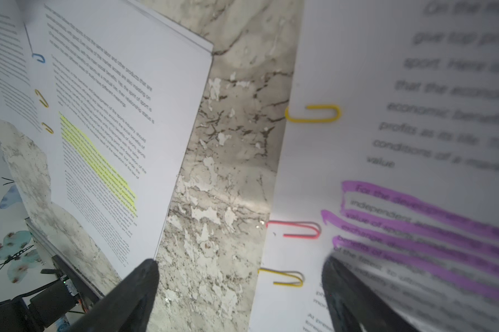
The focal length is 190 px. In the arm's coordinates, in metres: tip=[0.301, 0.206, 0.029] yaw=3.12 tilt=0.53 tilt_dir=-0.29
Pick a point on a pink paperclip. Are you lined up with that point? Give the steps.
Pink paperclip: pixel (295, 229)
Where the gripper would land: (256, 240)
Error right in the picture ≈ 0.023 m
Error up in the picture ≈ 0.016 m
Picture right, in the arm's axes = (cos(yaw), sin(yaw)) = (cos(3.12), sin(3.12)) = (-1.000, 0.022)
Picture up, in the arm's axes = (-sin(yaw), cos(yaw)) = (-0.022, -1.000)
Move = error right × picture right + error up × picture up = 0.023 × (-1.000, 0.022) + 0.016 × (-0.022, -1.000) = (-0.023, -0.015) m
New position = tip + move = (0.301, 0.206) + (-0.023, -0.015) = (0.278, 0.191) m
Distance to move = √((-0.023)² + (-0.015)²) = 0.027 m
Lined up (within 0.02 m)? 0.027 ≥ 0.02, so no
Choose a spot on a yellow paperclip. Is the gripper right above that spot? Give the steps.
Yellow paperclip: pixel (312, 113)
Where the gripper would land: (256, 240)
Error right in the picture ≈ 0.023 m
Error up in the picture ≈ 0.073 m
Picture right, in the arm's axes = (cos(yaw), sin(yaw)) = (cos(3.12), sin(3.12)) = (-1.000, 0.022)
Picture up, in the arm's axes = (-sin(yaw), cos(yaw)) = (-0.022, -1.000)
Move = error right × picture right + error up × picture up = 0.023 × (-1.000, 0.022) + 0.073 × (-0.022, -1.000) = (-0.025, -0.072) m
New position = tip + move = (0.301, 0.206) + (-0.025, -0.072) = (0.276, 0.134) m
Distance to move = √((-0.025)² + (-0.072)²) = 0.076 m
Lined up (within 0.02 m)? 0.076 ≥ 0.02, so no
